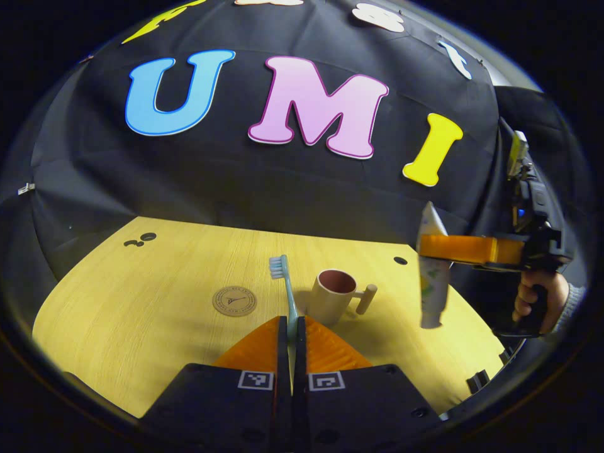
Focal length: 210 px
Question: With the cup near (332,296) as zero, what's the depth of the coaster near (234,301)?
Answer: ~7 cm

Question: Where along the depth axis is the bench near (144,314), counting from the camera?
Answer: ~27 cm

Question: In this picture, how far from the camera is pixel (323,97)?
Answer: ~44 cm

